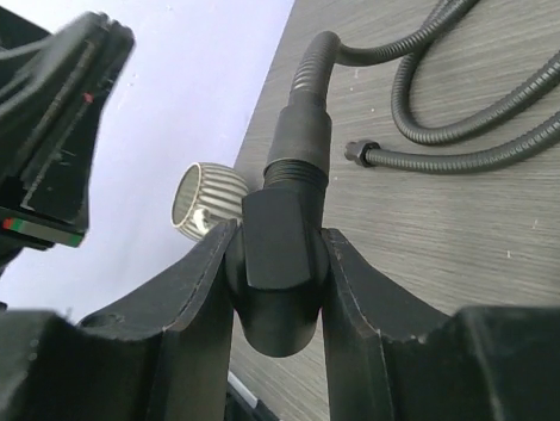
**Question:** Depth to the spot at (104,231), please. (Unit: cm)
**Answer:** 66.5

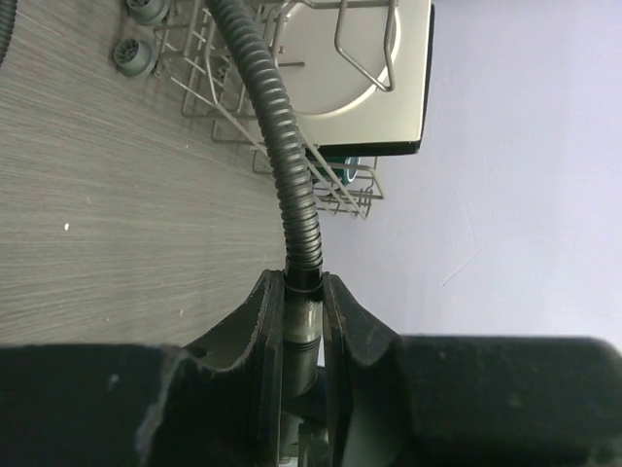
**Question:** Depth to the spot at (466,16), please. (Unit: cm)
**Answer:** 73.3

